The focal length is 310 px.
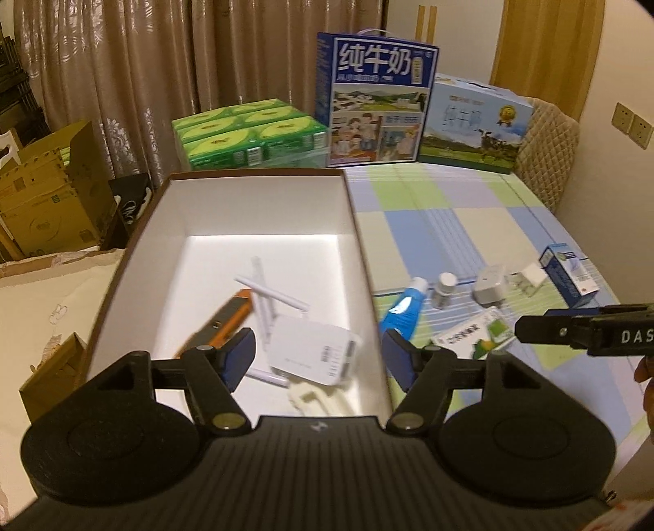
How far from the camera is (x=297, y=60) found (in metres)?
1.205

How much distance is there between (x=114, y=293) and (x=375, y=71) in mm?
539

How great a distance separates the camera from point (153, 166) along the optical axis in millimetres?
1445

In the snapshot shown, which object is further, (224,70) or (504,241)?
(224,70)

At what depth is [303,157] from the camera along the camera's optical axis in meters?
0.550

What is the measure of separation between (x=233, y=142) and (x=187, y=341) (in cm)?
34.3

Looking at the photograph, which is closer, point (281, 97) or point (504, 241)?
point (504, 241)

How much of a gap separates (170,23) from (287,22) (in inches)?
21.49

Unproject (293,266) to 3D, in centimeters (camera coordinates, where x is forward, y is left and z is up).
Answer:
(42.8, 3.6, -1.1)

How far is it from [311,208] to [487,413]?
0.399m

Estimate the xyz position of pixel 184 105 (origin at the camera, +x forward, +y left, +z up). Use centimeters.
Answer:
(126.7, 66.6, 76.2)

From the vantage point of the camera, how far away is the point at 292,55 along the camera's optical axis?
118.0 centimetres

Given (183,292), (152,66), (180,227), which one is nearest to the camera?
(183,292)

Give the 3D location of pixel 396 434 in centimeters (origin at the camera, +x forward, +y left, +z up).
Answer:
(5.7, -1.7, -3.8)

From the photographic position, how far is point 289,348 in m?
0.291

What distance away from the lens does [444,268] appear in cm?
44.0

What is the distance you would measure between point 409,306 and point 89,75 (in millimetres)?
1669

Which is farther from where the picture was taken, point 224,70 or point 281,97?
point 281,97

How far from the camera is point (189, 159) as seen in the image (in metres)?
0.448

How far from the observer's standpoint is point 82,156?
2.468 feet

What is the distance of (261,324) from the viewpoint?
35.8 cm

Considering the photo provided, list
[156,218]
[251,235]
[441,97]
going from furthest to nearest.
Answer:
[441,97]
[251,235]
[156,218]

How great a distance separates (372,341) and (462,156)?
593mm
